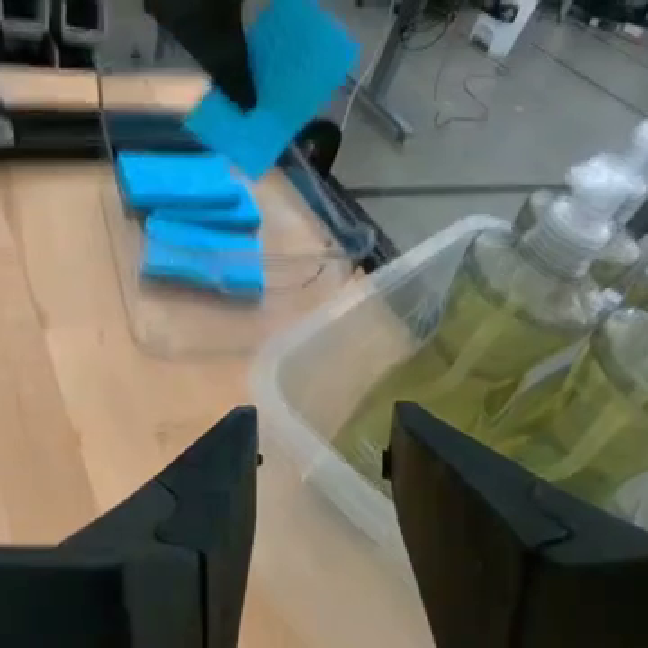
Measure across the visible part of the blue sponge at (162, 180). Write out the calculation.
Real size ≈ 10.8 cm
Opposite edges: (121, 180), (238, 180)
Size in the image = 238 - 121 = 117 px
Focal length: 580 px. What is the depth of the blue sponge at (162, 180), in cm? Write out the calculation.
Distance = focal length · real size / size in the image = 580 · 10.8 / 117 = 53.5 cm
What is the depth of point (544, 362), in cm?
24.8
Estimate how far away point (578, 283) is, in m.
0.238
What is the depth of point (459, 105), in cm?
366.3
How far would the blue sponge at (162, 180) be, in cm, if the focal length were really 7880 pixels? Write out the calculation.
Distance = focal length · real size / size in the image = 7880 · 10.8 / 117 = 727.4 cm
